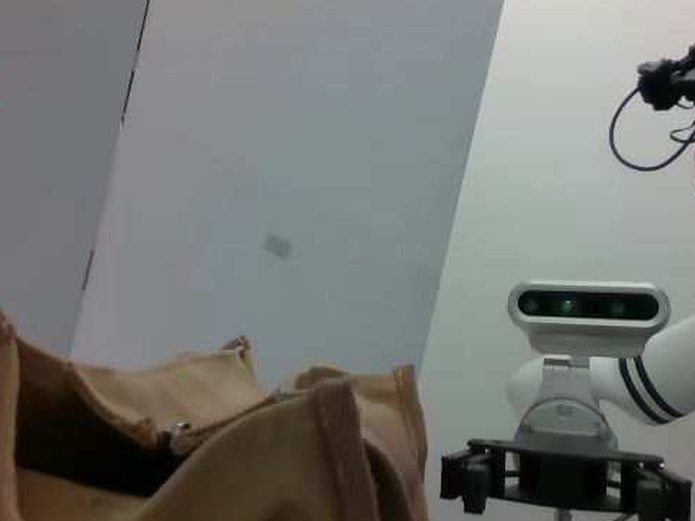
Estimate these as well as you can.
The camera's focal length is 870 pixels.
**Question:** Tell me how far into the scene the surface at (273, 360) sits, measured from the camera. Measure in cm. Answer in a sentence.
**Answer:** The surface at (273, 360) appears at a camera distance of 104 cm.

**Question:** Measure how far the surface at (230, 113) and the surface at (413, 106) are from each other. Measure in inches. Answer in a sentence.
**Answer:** The segment joining the surface at (230, 113) and the surface at (413, 106) has a length of 9 in.

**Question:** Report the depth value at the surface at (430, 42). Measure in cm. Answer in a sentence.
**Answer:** Along the camera's viewing axis, the surface at (430, 42) is 107 cm out.

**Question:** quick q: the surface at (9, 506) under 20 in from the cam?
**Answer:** yes

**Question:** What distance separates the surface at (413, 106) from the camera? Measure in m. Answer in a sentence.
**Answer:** The distance from the camera to the surface at (413, 106) is 1.08 m.

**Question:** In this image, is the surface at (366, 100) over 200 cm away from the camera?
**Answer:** no

